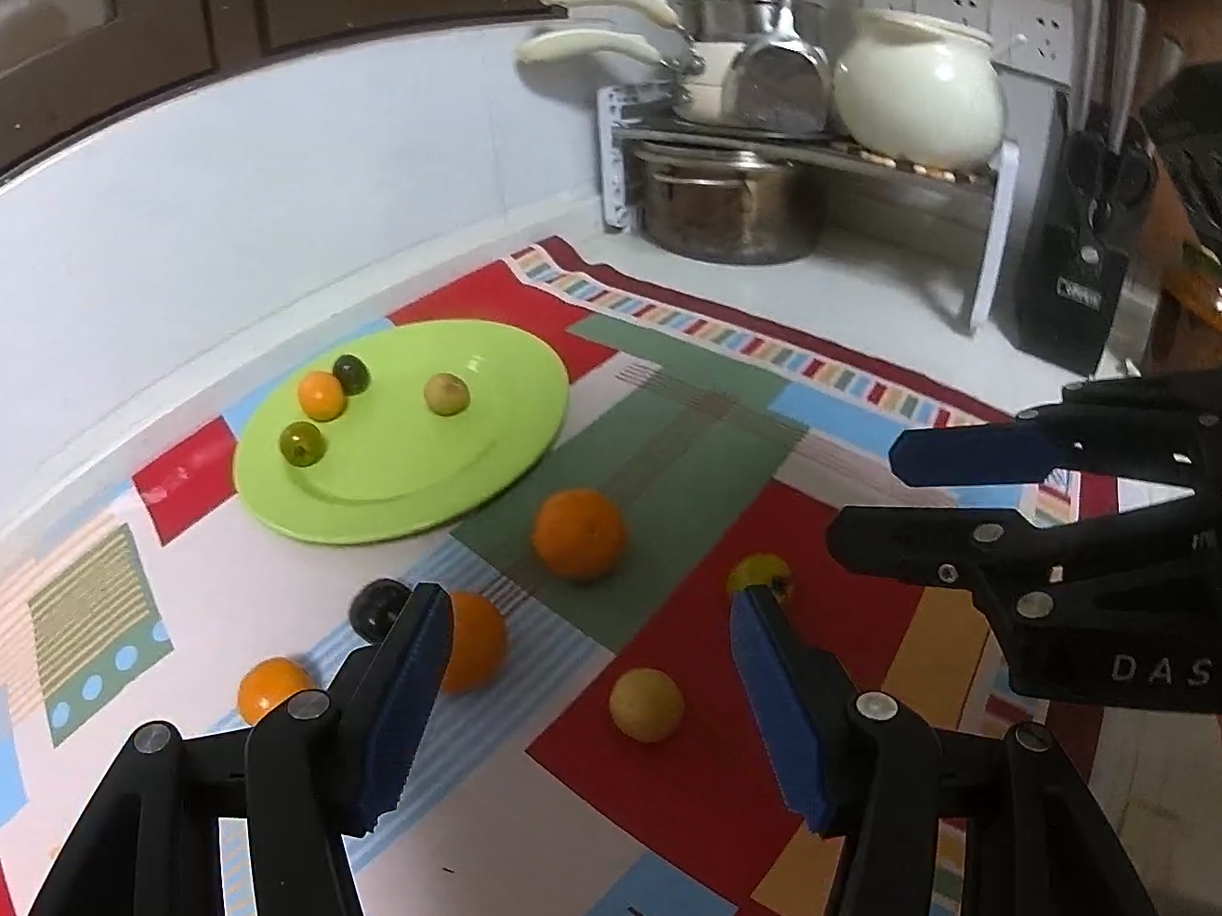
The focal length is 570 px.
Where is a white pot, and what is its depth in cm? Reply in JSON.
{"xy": [915, 81], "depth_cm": 31.2}
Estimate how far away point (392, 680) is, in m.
0.082
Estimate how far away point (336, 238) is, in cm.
39.9
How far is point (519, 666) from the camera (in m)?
0.224
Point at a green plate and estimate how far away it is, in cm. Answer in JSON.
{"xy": [400, 470], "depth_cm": 31.9}
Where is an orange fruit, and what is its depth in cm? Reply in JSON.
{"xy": [580, 533], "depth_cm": 23.8}
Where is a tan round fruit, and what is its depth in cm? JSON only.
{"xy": [647, 705], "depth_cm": 18.5}
